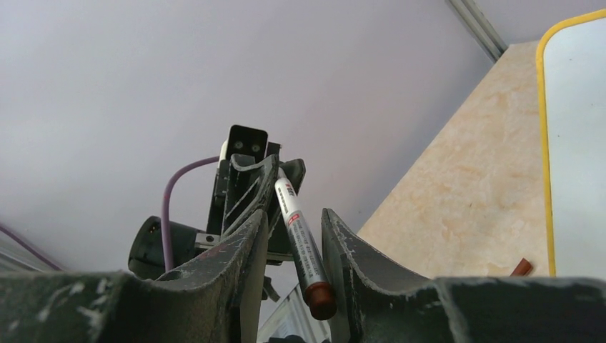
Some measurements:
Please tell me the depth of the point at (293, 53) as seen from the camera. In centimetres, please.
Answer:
~65cm
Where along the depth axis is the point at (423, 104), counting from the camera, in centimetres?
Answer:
~74cm
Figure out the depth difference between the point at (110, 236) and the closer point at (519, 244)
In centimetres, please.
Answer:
~23cm
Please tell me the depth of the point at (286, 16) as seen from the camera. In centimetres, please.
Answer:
~63cm
